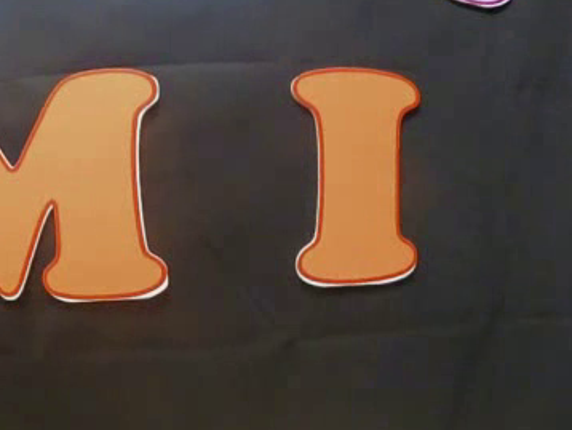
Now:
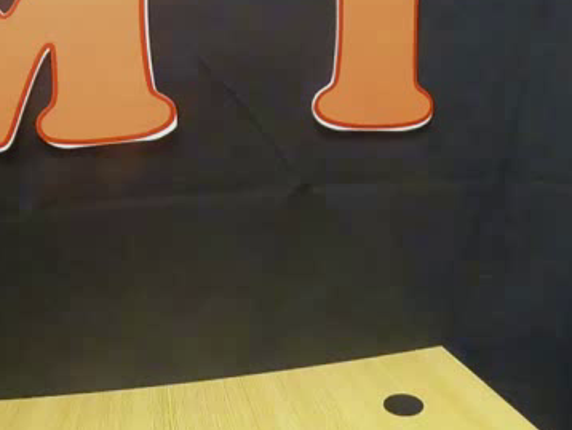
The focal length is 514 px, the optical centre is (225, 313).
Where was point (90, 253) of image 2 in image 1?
[91, 393]
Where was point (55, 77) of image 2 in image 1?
[58, 234]
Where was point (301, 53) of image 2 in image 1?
[284, 207]
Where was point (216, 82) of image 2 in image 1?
[205, 238]
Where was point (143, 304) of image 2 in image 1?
out of view
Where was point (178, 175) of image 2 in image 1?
[170, 330]
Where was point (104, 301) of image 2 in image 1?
out of view
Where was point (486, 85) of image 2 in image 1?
[473, 225]
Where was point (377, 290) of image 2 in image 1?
out of view
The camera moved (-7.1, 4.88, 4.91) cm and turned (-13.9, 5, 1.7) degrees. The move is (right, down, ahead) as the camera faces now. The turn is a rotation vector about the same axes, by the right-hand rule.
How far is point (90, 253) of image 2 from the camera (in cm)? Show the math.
In image 1: (91, 393)
Lens distortion: too large to triangulate
Depth by eye ≈ 59.8 cm
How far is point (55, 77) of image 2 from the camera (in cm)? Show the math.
In image 1: (58, 234)
Lens distortion: too large to triangulate
Depth by eye ≈ 46.9 cm
